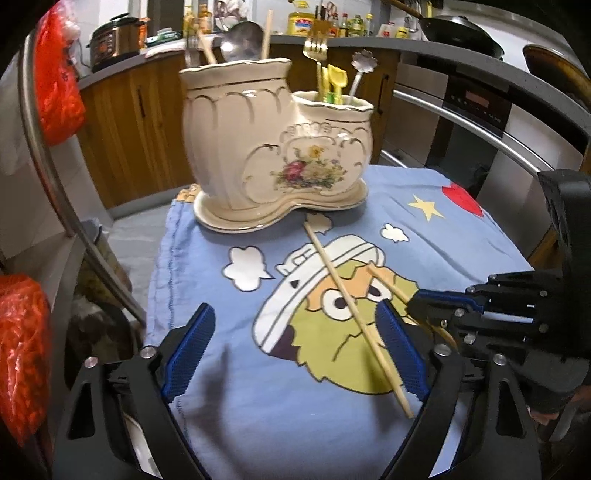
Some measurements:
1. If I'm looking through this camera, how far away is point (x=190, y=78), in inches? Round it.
4
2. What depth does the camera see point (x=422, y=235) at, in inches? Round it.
9
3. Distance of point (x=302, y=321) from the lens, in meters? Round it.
0.16
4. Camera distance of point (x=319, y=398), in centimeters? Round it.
12
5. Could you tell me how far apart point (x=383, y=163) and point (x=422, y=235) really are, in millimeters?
574
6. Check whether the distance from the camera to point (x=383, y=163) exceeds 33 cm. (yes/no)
yes
